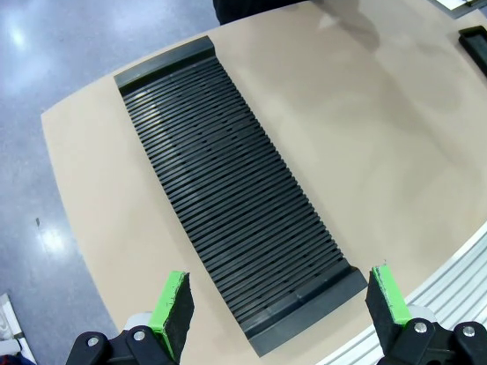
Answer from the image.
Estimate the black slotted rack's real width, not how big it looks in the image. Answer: Looks like 18 cm.
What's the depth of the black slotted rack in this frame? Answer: About 46 cm from the camera.
